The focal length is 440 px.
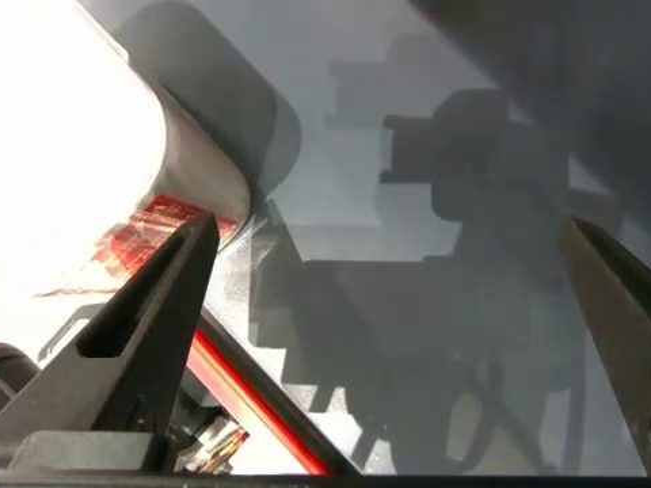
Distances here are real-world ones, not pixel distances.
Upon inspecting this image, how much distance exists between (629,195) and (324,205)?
111 mm

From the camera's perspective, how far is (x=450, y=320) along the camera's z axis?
157 mm

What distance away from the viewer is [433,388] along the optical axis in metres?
0.155

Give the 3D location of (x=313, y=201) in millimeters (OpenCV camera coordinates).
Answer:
(-4, -16, 165)

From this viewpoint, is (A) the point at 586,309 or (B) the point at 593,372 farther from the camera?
(B) the point at 593,372

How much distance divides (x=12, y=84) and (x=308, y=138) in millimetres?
92

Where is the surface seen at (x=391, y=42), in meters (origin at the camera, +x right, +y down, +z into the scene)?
(0.025, -0.076, 0.167)

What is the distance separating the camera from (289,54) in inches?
6.68

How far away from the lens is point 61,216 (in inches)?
3.70

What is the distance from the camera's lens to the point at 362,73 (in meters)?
0.167

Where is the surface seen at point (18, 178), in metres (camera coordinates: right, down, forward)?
(-0.063, -0.014, 0.096)

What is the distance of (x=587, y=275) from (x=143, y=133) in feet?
0.345

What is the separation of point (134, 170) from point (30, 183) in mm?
23

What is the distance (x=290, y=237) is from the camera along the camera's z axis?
0.540 feet

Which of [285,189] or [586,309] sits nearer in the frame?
[586,309]

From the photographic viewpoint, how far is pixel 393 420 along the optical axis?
156mm

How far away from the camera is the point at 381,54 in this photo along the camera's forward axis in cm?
16.6

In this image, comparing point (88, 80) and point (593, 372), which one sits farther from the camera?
point (593, 372)

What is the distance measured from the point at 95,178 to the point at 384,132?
0.337 ft

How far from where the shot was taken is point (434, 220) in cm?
16.0

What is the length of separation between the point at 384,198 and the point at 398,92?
40mm
